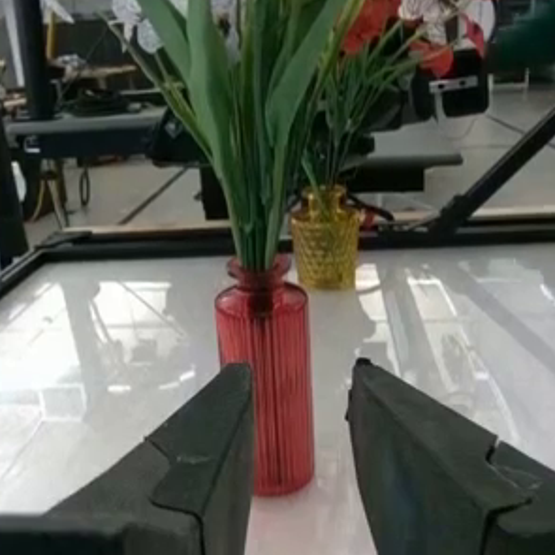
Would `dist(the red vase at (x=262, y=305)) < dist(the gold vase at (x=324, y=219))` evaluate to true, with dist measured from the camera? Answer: yes
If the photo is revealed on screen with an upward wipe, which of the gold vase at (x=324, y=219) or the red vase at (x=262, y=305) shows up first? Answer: the red vase
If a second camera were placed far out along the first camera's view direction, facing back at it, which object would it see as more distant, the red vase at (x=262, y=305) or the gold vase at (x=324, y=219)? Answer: the red vase
